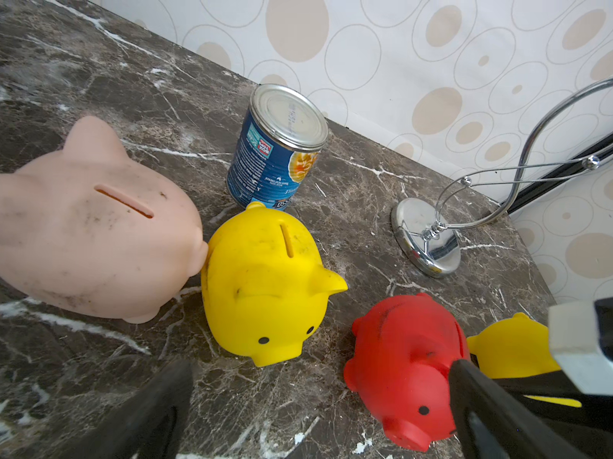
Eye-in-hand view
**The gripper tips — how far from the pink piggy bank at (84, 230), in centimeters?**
About 14.0 cm.

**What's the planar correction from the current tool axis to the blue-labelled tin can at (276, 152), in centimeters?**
Left 4.0 cm, up 3.9 cm.

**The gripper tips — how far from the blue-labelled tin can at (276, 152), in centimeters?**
About 19.5 cm.

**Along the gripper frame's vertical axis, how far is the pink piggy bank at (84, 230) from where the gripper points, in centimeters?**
Up 2.6 cm.

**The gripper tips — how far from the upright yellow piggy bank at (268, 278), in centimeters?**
About 8.1 cm.

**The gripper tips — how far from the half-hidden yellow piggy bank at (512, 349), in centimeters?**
About 34.4 cm.

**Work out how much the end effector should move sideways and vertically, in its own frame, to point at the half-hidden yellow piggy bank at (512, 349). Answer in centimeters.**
Right 24.3 cm, down 18.3 cm.

